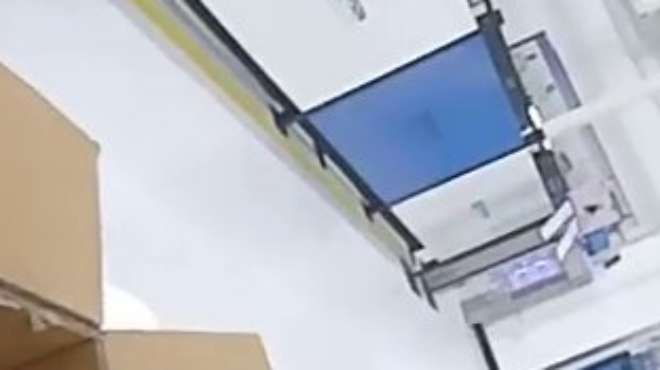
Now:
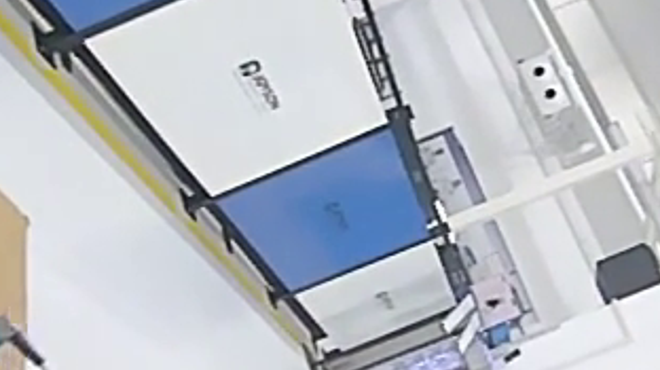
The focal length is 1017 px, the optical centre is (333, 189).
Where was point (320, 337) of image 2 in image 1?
[417, 248]
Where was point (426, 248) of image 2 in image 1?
[521, 155]
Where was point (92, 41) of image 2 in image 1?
out of view
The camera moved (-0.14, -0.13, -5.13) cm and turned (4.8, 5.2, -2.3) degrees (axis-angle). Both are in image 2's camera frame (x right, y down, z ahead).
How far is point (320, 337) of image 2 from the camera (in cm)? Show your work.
Same point in image 1: (417, 248)
Lens distortion: small
With the camera's turn undone = (417, 248) rotated by (-4.8, -5.2, 2.3) degrees = (321, 335)
Shift in y = 335 - 337 = -2 px, too small to triangulate
Estimated depth ≈ 620.1 cm
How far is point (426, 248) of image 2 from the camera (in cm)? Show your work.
Same point in image 1: (521, 155)
Lens distortion: small
With the camera's turn undone = (521, 155) rotated by (-4.8, -5.2, 2.3) degrees = (426, 246)
Shift in y = 246 - 248 = -2 px, too small to triangulate
Estimated depth ≈ 566.3 cm
